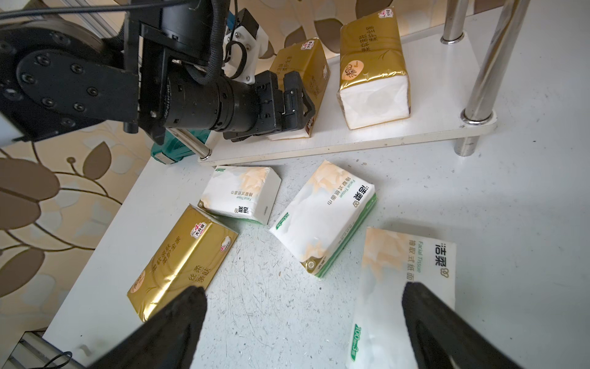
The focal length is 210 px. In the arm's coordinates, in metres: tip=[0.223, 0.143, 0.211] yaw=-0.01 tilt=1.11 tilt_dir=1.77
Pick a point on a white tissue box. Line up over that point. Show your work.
White tissue box: pixel (320, 219)
Spot straight below the gripper: (359, 318)
Error right in the picture: about -0.034 m
Error up in the picture: about 0.107 m
Picture right, in the arm's axes = (cos(yaw), sin(yaw)) = (cos(-0.01), sin(-0.01)) = (1.000, -0.010)
Picture up, in the arm's axes = (-sin(yaw), cos(yaw)) = (0.010, 1.000)
Move = error right * picture right + error up * picture up = -0.034 * (1.000, -0.010) + 0.107 * (0.010, 1.000) = (-0.033, 0.107) m
New position = tip + move = (0.223, 0.143) + (-0.033, 0.107) = (0.190, 0.250) m
Distance to move = sqrt((-0.033)^2 + 0.107^2) = 0.112 m
Already lined up (within 0.02 m)? 0.112 >= 0.02, so no
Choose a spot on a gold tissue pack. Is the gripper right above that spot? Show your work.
Gold tissue pack: pixel (185, 263)
Spot straight below the gripper: (359, 318)
Error right in the picture: about -0.249 m
Error up in the picture: about 0.070 m
Picture right, in the arm's axes = (cos(yaw), sin(yaw)) = (cos(-0.01), sin(-0.01)) = (1.000, -0.010)
Picture up, in the arm's axes = (-sin(yaw), cos(yaw)) = (0.010, 1.000)
Move = error right * picture right + error up * picture up = -0.249 * (1.000, -0.010) + 0.070 * (0.010, 1.000) = (-0.248, 0.072) m
New position = tip + move = (0.223, 0.143) + (-0.248, 0.072) = (-0.025, 0.215) m
Distance to move = sqrt((-0.248)^2 + 0.072^2) = 0.258 m
Lined up (within 0.02 m)? 0.258 >= 0.02, so no
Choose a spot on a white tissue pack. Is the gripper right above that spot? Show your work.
White tissue pack: pixel (240, 191)
Spot straight below the gripper: (359, 318)
Error right in the picture: about -0.177 m
Error up in the picture: about 0.180 m
Picture right, in the arm's axes = (cos(yaw), sin(yaw)) = (cos(-0.01), sin(-0.01)) = (1.000, -0.010)
Picture up, in the arm's axes = (-sin(yaw), cos(yaw)) = (0.010, 1.000)
Move = error right * picture right + error up * picture up = -0.177 * (1.000, -0.010) + 0.180 * (0.010, 1.000) = (-0.175, 0.182) m
New position = tip + move = (0.223, 0.143) + (-0.175, 0.182) = (0.048, 0.325) m
Distance to move = sqrt((-0.175)^2 + 0.182^2) = 0.252 m
Lined up (within 0.02 m)? 0.252 >= 0.02, so no
